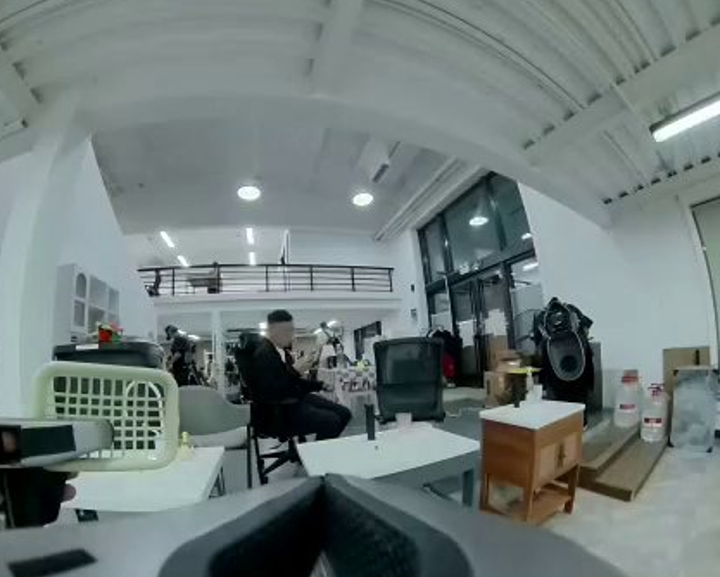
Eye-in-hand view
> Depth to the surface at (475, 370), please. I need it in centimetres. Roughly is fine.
Roughly 542 centimetres from the viewpoint.
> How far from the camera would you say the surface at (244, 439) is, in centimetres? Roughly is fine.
The depth is 124 centimetres.
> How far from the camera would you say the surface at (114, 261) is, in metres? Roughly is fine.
Looks like 2.64 metres.
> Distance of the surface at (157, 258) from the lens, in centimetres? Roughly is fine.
Roughly 618 centimetres from the viewpoint.
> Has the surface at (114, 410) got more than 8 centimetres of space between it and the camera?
Yes.
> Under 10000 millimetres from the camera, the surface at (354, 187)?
Yes.
